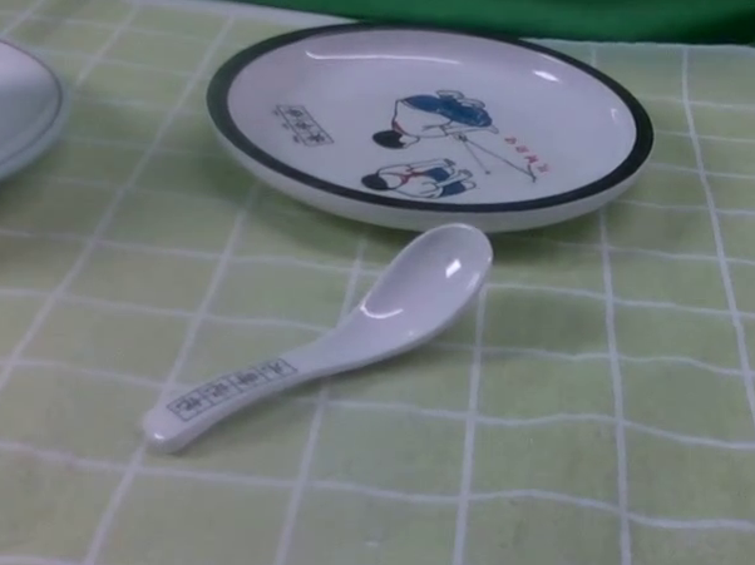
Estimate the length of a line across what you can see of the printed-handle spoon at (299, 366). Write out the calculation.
Actual span ≈ 12.5 cm
Endpoints: (167, 450), (490, 245)
Span in the image = √((490 − 167)² + (450 − 245)²) = 383 px
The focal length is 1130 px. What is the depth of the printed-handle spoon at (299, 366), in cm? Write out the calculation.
Distance = focal length × actual span / span in the image = 1130 × 12.5 / 383 = 36.9 cm
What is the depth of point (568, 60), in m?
0.549
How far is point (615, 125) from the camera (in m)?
0.504
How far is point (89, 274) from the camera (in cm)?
40.3
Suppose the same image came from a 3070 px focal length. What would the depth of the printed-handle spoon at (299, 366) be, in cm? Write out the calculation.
Distance = focal length × actual span / span in the image = 3070 × 12.5 / 383 = 100.2 cm
